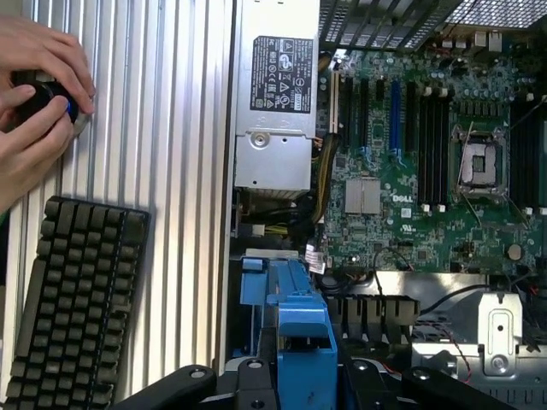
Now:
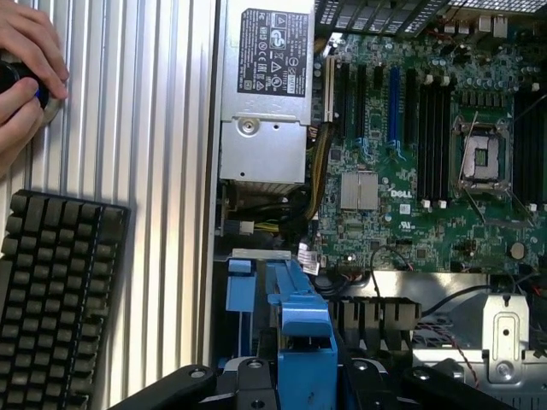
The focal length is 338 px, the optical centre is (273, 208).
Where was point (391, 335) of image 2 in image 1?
[392, 329]
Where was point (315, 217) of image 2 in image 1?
[321, 220]
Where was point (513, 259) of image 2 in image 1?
[510, 260]
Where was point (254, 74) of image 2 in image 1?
[264, 94]
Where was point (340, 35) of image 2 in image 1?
[344, 51]
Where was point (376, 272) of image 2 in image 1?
[379, 272]
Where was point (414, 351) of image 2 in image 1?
[414, 345]
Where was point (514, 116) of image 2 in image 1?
[510, 124]
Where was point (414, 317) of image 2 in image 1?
[413, 313]
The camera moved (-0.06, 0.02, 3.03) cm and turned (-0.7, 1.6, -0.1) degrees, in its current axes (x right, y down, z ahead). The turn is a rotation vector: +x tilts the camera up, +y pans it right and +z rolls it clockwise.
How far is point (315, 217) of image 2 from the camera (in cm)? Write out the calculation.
Match in image 1: (321, 220)
Lens distortion: small
Without the rotation = (321, 220) rotated by (0.7, -1.6, 0.1) degrees = (311, 216)
Disparity in x = 311 - 315 = -4 px, too small to triangulate
Estimated depth ~ 33.6 cm
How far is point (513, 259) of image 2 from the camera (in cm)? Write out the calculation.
Match in image 1: (510, 260)
Lens distortion: small
Without the rotation = (510, 260) rotated by (0.7, -1.6, 0.1) degrees = (496, 255)
Disparity in x = 496 - 513 = -17 px
Pixels from centre = 496 - 273 = 223 px
Depth = (focal length * move right - pixels from centre * move ahead) / disparity = (338 * (-0.06) - 223 * 3.03) / (-17) = (-20.28 - 675.69) / (-17) = -695.97 / (-17) = 40.9 cm
